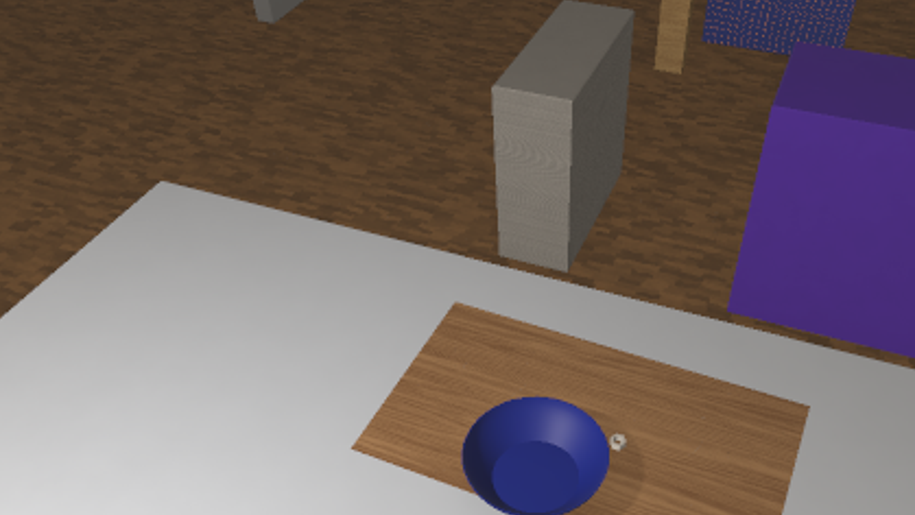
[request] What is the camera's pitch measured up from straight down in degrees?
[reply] approx. 50 degrees
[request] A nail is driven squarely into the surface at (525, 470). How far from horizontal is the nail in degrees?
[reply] approx. 90 degrees
